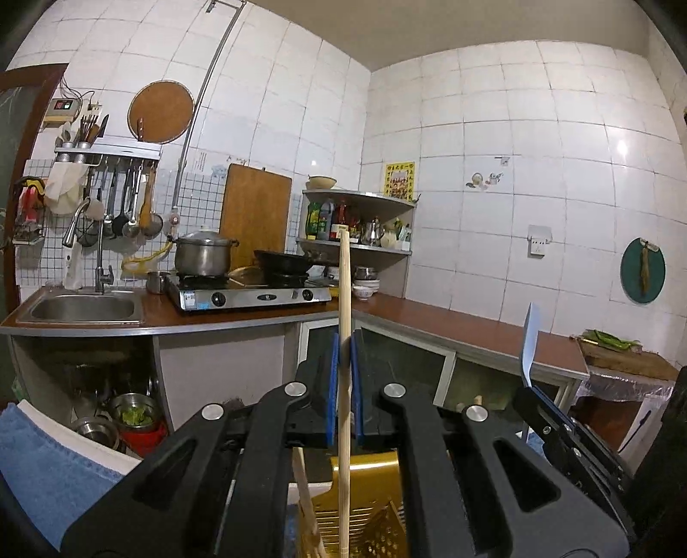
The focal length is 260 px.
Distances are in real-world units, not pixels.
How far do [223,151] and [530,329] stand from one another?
1519 millimetres

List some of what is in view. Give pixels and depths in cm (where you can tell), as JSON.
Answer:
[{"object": "brown counter", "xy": [451, 318]}, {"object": "gas stove", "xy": [249, 294], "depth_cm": 96.9}, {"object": "wooden chopstick", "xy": [345, 301]}, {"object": "sink", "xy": [82, 307]}, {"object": "blue spoon", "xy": [529, 339], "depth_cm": 14.4}, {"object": "yellow perforated utensil holder", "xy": [365, 520]}]

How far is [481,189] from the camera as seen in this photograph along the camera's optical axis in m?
1.387

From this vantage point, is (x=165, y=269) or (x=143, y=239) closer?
(x=143, y=239)

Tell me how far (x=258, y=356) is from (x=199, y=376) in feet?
0.877

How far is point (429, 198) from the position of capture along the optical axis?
5.353 ft

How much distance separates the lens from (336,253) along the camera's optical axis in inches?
70.79

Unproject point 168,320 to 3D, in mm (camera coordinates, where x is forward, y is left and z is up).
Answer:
(726, 574, -153)

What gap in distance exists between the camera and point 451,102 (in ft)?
4.829

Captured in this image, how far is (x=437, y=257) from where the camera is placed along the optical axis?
1.601m

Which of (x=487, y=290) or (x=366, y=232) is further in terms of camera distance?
(x=366, y=232)

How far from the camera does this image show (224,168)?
1265 millimetres

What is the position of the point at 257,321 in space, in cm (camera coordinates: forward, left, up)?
(91.7, 31.0, -17.1)

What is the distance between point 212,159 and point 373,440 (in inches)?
58.95

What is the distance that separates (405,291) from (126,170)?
5.821ft

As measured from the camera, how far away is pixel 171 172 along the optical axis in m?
1.047

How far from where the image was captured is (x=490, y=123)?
129.8 centimetres

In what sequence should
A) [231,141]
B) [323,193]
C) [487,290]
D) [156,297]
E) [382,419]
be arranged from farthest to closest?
[323,193] > [487,290] > [231,141] > [156,297] > [382,419]
